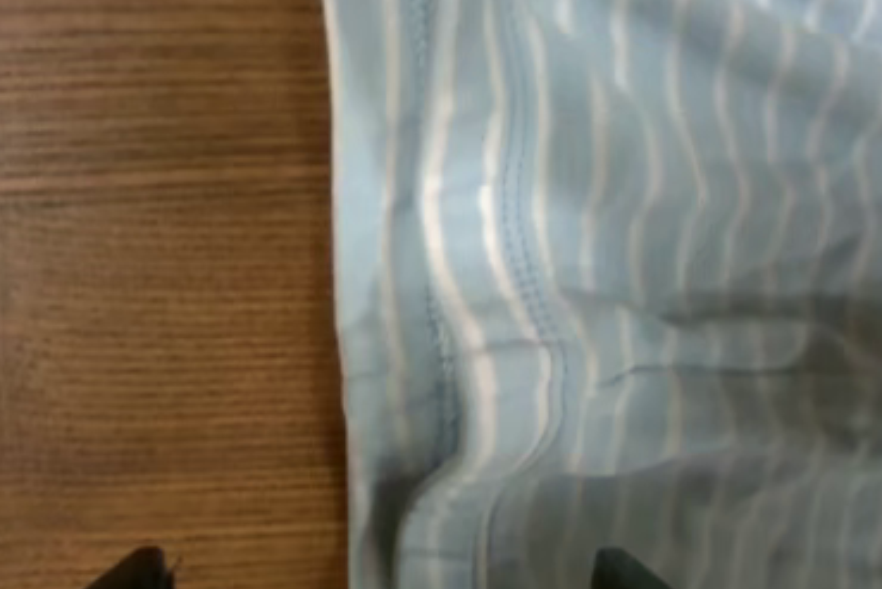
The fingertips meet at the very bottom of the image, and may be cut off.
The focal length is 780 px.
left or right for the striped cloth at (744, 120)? right
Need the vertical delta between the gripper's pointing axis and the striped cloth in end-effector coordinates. up 4.0 cm
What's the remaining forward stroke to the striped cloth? about 8.0 cm
